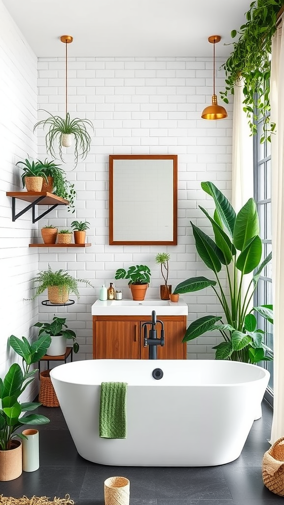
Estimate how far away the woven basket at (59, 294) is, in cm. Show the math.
Edge pixels: (47, 295), (69, 295)
Real size ≈ 19.7 cm
Size in pixels = 69 − 47 = 22 px
Focal length ≈ 470 px
Distance from the camera = focal length × real size / size in pixels = 470 × 19.7 / 22 = 420.9 cm
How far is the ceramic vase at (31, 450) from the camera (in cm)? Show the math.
Edge pixels: (30, 429), (31, 472)
Real size ≈ 27.8 cm
Size in pixels = √((31 − 30)² + (472 − 429)²) = 43 px
Distance from the camera = focal length × real size / size in pixels = 470 × 27.8 / 43 = 303.9 cm
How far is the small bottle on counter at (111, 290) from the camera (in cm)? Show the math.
Edge pixels: (111, 282), (111, 300)
Real size ≈ 16.9 cm
Size in pixels = 300 − 282 = 18 px
Distance from the camera = focal length × real size / size in pixels = 470 × 16.9 / 18 = 441.3 cm
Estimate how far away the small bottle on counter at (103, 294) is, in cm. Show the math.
Edge pixels: (103, 285), (103, 301)
Real size ≈ 15.2 cm
Size in pixels = 301 − 285 = 16 px
Distance from the camera = focal length × real size / size in pixels = 470 × 15.2 / 16 = 446.5 cm
